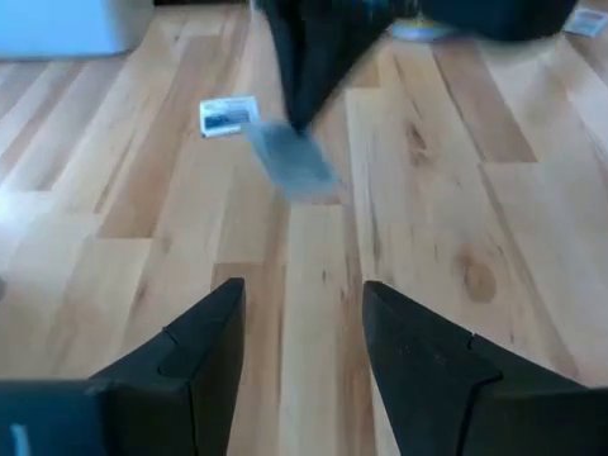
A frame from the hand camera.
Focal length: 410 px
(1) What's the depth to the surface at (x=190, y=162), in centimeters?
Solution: ~31.1 cm
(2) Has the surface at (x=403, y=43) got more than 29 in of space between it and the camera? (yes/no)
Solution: no
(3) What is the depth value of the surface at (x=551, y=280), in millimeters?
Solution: ~240 mm
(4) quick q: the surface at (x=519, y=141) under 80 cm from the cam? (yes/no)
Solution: yes
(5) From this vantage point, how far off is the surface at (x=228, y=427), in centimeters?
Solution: ~8.4 cm
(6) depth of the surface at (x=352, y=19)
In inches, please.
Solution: ~6.6 in
